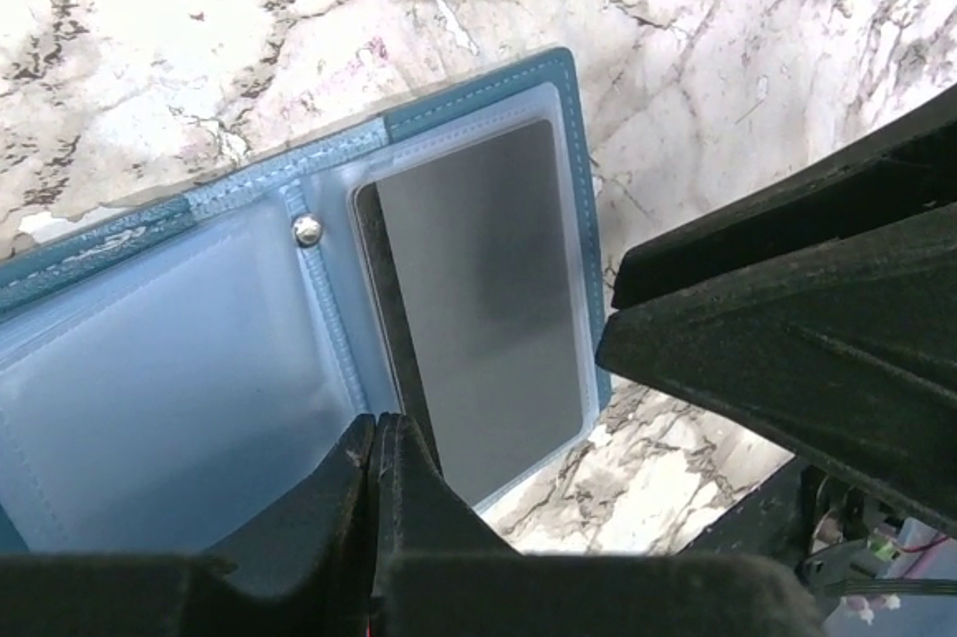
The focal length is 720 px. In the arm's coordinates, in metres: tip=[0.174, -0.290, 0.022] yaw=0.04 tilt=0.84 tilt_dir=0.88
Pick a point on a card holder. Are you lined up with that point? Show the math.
Card holder: at (98, 396)
Spot straight below the gripper: (343, 408)
Error right in the picture ≈ -0.052 m
Error up in the picture ≈ 0.017 m
Picture right, in the arm's axes = (cos(yaw), sin(yaw)) = (cos(0.04), sin(0.04)) = (0.999, 0.040)
Picture up, in the arm's axes = (-sin(yaw), cos(yaw)) = (-0.040, 0.999)
Move = error right × picture right + error up × picture up = -0.052 × (0.999, 0.040) + 0.017 × (-0.040, 0.999) = (-0.053, 0.015) m
New position = tip + move = (0.174, -0.290) + (-0.053, 0.015) = (0.121, -0.275) m
Length of the move = √((-0.053)² + 0.015²) = 0.055 m
Lined up (within 0.02 m)? 0.055 ≥ 0.02, so no
